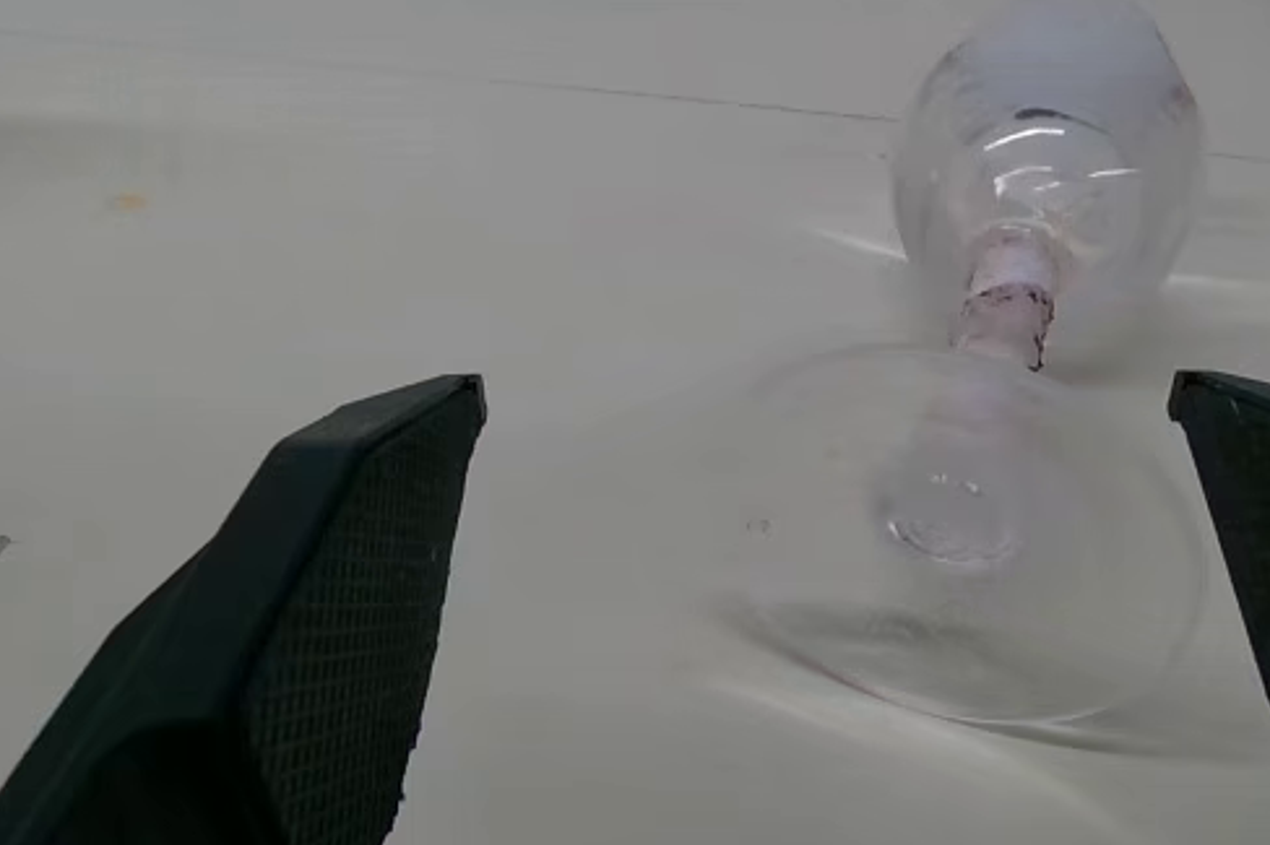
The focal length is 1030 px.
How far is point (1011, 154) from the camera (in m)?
0.21
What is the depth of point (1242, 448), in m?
0.09
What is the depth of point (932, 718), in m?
0.16
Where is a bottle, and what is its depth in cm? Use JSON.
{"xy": [1047, 154], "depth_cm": 20.4}
